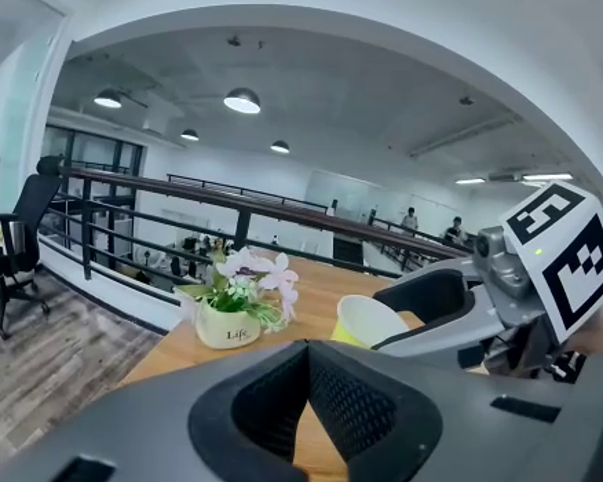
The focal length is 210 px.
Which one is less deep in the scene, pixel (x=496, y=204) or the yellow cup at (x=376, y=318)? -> The yellow cup at (x=376, y=318)
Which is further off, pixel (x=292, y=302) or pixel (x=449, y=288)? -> Pixel (x=292, y=302)
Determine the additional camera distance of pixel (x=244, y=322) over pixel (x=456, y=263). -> Approximately 18.4cm
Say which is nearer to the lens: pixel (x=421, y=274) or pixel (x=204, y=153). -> Pixel (x=421, y=274)
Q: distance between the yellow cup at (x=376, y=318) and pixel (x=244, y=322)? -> Approximately 25.1cm
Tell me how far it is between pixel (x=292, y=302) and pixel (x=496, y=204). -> Approximately 738.0cm
